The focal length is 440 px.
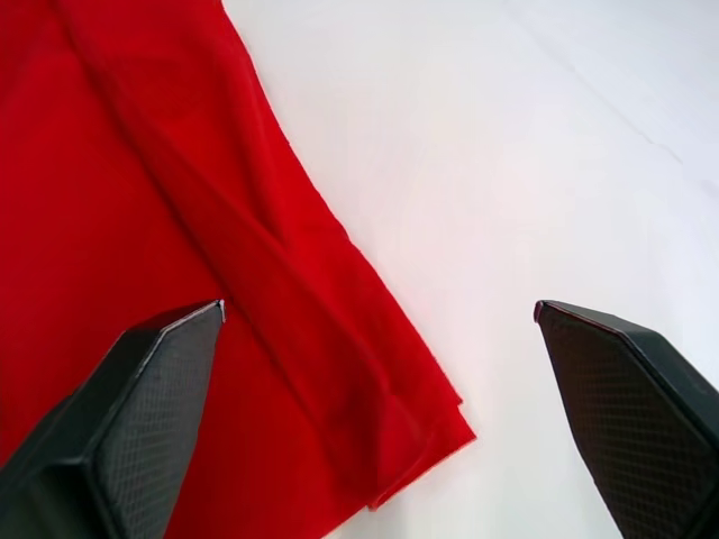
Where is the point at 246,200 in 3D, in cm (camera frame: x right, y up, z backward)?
(-4.7, 2.7, -18.3)

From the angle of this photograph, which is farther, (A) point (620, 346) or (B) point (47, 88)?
(B) point (47, 88)

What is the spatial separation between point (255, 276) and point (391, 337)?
0.06m

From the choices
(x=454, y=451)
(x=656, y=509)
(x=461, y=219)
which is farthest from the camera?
(x=461, y=219)

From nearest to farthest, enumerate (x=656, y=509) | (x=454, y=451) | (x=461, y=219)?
(x=656, y=509)
(x=454, y=451)
(x=461, y=219)

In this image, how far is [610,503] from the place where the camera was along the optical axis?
72 mm

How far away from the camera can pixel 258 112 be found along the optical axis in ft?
0.68

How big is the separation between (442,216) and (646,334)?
13.9cm

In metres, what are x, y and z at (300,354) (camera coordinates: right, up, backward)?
(-0.021, -0.030, -0.152)

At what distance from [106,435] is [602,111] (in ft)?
1.03

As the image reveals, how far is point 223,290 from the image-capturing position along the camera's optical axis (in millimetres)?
163

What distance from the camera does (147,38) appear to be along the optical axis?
21.2 cm

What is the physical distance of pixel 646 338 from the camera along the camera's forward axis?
0.07m

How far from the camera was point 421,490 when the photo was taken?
13.9 centimetres

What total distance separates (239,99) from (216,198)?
0.191 feet

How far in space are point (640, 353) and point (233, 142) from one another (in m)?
0.18

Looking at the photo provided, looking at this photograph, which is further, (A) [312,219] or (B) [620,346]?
(A) [312,219]

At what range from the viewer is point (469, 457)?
0.15 meters

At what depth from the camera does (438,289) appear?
18.3 centimetres

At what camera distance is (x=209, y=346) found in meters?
0.10

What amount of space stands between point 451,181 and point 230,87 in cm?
11.5

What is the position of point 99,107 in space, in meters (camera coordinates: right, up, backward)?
(-0.116, 0.071, -0.194)
